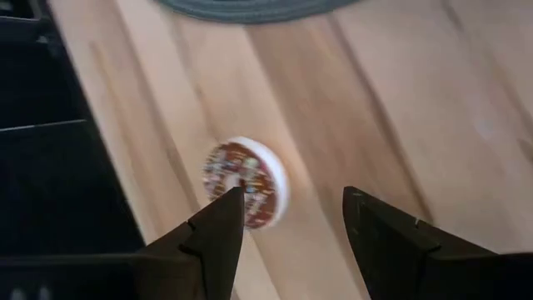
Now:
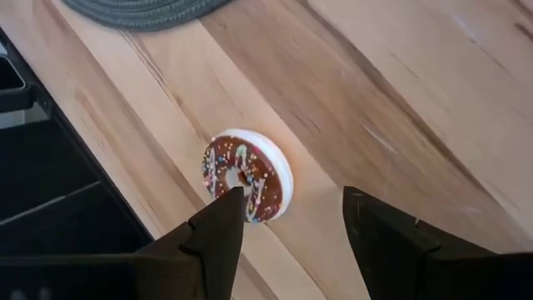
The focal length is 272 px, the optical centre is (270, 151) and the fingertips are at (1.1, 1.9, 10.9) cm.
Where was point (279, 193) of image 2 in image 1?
[273, 209]
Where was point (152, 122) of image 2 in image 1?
[165, 100]
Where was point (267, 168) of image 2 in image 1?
[269, 185]
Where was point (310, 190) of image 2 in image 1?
[298, 208]
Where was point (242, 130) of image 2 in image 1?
[254, 141]
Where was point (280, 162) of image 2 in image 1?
[280, 178]
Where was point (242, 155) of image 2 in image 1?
[250, 167]
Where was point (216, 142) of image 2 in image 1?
[227, 147]
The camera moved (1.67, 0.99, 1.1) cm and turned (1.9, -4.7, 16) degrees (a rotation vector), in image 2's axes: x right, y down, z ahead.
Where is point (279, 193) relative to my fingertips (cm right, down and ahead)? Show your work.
In image 1: (273, 209)
Lens distortion: small
Corrected for the turn = (273, 209) rotated by (-1.9, 4.7, -16) degrees = (313, 213)
Parallax in x = 313 − 279 = 34 px
Pixels from centre = 313 − 270 = 43 px
Depth = (focal length × move right − pixels from centre × move ahead) ÷ parallax = (272 × 1.67 − 43 × 1.1) ÷ 34 = (454.24 − 47.3) ÷ 34 = 406.94 ÷ 34 = 12.0 cm
Right of the camera = (x − centre x) × depth ÷ focal length = (279 − 270) × 12.0 ÷ 272 = 0.4 cm
Down from the camera = (y − centre y) × depth ÷ focal length = (193 − 151) × 12.0 ÷ 272 = 1.9 cm
From the fingertips = (right, down, depth) − fingertips = (0.4, 1.9, 12.0) − (1.1, 1.9, 10.9) = (-0.7, 0.0, 1.1) cm
Would the fingertips close on that exact spot? maybe
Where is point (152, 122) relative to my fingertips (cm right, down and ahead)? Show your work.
In image 1: (165, 100)
Lens distortion: small
Corrected for the turn = (165, 100) rotated by (-1.9, 4.7, -16) degrees = (182, 137)
Parallax in x = 182 − 152 = 30 px
Pixels from centre = 182 − 270 = -88 px
Depth = (focal length × move right − pixels from centre × move ahead) ÷ parallax = (272 × 1.67 − (-88) × 1.1) ÷ 30 = (454.24 − (-96.8)) ÷ 30 = 551.04 ÷ 30 = 18.4 cm
Right of the camera = (x − centre x) × depth ÷ focal length = (152 − 270) × 18.4 ÷ 272 = -8.0 cm
Down from the camera = (y − centre y) × depth ÷ focal length = (122 − 151) × 18.4 ÷ 272 = -2.0 cm
From the fingertips = (right, down, depth) − fingertips = (-8.0, -2.0, 18.4) − (1.1, 1.9, 10.9) = (-9.1, -3.9, 7.5) cm
Would the fingertips close on that exact spot? no
